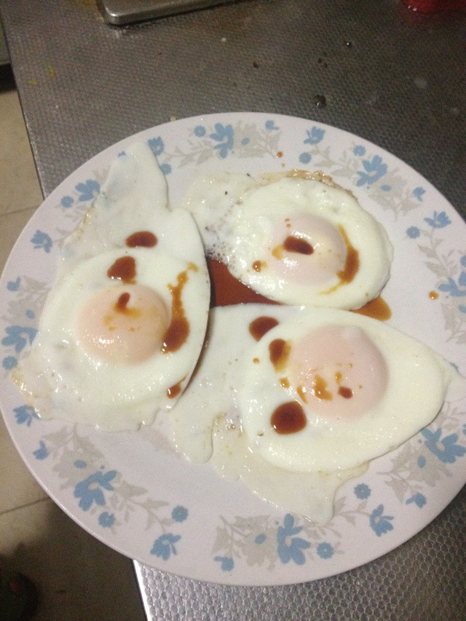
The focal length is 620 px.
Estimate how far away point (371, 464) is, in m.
0.288
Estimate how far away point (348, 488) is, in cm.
28.4
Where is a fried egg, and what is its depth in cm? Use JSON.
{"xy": [121, 306], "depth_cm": 30.0}
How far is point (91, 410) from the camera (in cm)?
28.9
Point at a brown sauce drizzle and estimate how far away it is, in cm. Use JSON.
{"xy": [178, 316], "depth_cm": 30.7}
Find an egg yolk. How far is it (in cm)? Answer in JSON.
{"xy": [338, 372], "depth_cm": 29.6}
